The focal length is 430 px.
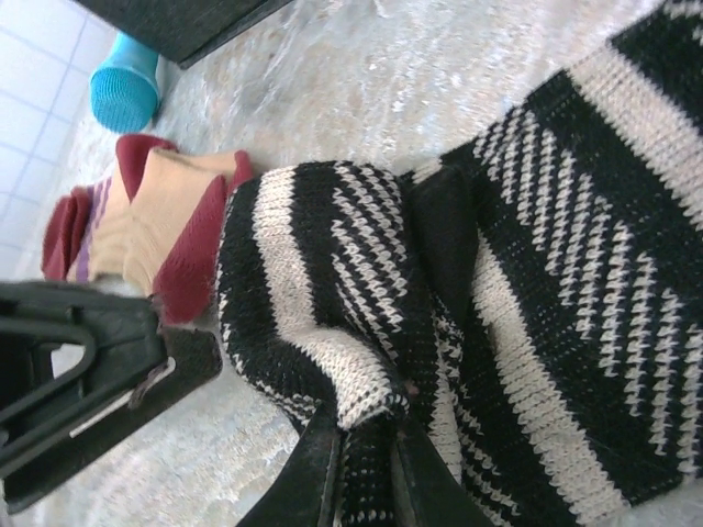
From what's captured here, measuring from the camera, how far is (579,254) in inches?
3.80

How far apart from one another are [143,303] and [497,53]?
0.406 ft

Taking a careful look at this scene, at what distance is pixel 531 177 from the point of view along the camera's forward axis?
108 mm

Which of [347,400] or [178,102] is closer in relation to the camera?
[347,400]

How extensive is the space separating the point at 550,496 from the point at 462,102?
0.365 feet

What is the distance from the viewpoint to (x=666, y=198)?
0.09 metres

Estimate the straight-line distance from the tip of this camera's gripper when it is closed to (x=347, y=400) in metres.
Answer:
0.02

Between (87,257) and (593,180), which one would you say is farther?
(87,257)

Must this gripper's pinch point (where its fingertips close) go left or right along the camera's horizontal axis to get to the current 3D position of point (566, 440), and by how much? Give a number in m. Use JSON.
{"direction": "right", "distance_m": 0.042}

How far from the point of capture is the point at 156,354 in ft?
0.30

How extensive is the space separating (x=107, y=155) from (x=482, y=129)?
41.3cm

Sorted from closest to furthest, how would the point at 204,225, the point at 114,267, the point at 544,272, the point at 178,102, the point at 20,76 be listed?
1. the point at 544,272
2. the point at 204,225
3. the point at 114,267
4. the point at 178,102
5. the point at 20,76

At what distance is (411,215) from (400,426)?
0.06 meters

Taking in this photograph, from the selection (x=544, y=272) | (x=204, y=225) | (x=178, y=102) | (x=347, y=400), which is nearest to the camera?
(x=347, y=400)

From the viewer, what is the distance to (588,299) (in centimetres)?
9.3

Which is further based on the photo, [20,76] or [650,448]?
[20,76]

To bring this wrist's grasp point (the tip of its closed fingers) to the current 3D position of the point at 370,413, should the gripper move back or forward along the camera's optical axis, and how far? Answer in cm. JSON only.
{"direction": "back", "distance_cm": 1.9}

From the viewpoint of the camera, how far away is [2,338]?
142 mm

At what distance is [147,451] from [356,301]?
0.541 feet

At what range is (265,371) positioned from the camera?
9.8 centimetres

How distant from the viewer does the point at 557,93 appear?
10.8cm

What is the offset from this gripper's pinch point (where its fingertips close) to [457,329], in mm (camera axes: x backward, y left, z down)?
(-14, -24, -18)

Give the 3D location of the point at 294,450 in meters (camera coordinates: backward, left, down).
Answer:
(-0.069, 0.010, 0.030)

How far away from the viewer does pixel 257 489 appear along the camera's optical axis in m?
0.15

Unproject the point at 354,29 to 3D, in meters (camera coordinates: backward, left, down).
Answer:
(-0.192, 0.001, -0.106)

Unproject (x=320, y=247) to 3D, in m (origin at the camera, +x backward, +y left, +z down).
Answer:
(-0.104, 0.009, -0.004)

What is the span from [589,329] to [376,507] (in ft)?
0.19
